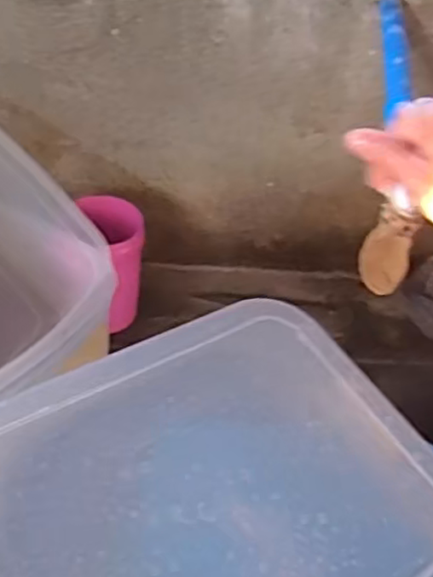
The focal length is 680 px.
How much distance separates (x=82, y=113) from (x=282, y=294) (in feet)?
1.06

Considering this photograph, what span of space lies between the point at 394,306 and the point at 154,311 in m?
0.29

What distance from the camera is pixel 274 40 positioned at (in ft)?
2.16

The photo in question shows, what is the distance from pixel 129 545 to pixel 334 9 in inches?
19.63

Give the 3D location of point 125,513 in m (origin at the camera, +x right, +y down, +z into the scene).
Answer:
(-0.059, 0.146, 0.432)

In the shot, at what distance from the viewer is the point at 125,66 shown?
0.68 m

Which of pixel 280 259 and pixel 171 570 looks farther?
pixel 280 259

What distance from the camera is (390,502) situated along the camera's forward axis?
0.48 metres

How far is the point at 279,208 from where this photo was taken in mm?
800

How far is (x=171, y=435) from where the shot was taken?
0.48 meters

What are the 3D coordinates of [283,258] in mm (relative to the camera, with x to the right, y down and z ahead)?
(85, -37, 864)

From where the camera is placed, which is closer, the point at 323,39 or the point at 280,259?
the point at 323,39

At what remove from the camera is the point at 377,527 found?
46.9 centimetres

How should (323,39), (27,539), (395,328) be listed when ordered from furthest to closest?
1. (395,328)
2. (323,39)
3. (27,539)

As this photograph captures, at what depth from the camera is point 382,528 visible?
47.0cm

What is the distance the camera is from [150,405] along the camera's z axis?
487 millimetres

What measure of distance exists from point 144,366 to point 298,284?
0.38m

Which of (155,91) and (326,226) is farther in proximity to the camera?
(326,226)

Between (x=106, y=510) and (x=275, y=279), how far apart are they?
0.48m

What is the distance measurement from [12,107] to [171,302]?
0.28 metres

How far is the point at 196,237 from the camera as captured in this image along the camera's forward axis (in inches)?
33.34

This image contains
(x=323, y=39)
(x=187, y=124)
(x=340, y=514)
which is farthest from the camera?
(x=187, y=124)

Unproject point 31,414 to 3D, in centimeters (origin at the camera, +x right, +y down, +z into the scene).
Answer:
(-12.5, 8.5, 45.4)
